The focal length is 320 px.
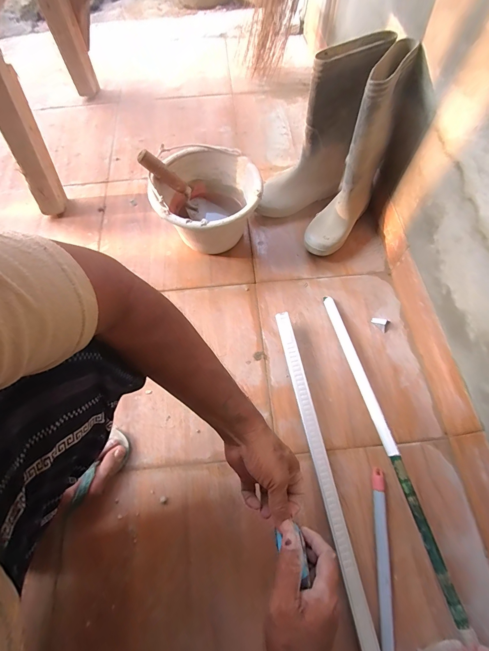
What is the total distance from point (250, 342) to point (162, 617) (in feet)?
1.641

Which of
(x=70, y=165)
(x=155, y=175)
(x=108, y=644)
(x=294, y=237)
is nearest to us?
(x=108, y=644)

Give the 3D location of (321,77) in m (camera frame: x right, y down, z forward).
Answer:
(0.143, -0.462, 0.592)

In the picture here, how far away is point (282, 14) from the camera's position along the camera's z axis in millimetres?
1053

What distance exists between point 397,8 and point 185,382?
2.880 ft

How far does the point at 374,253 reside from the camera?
82.4cm

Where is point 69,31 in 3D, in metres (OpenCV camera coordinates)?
(-0.496, -0.834, 0.902)

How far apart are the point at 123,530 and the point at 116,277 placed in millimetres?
499

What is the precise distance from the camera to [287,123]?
1047mm

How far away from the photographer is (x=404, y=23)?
648 mm

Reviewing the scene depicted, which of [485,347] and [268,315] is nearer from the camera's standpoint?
[485,347]

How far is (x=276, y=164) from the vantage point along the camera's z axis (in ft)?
3.151

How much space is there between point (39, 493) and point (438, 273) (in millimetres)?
715

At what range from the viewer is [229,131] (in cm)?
102.9

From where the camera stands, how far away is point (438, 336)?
64.0 cm

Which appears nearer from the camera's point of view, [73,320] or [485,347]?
[73,320]

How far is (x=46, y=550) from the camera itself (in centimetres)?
55.7

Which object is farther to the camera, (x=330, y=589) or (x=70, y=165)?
(x=70, y=165)

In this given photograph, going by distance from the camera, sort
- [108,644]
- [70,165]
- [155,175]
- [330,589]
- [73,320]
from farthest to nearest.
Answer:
[70,165], [155,175], [108,644], [330,589], [73,320]

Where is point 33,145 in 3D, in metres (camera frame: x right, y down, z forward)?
(-0.491, -0.420, 0.743)

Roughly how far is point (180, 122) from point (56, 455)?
1.103 m

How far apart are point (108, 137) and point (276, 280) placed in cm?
76.3

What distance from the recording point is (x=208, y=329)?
0.733m
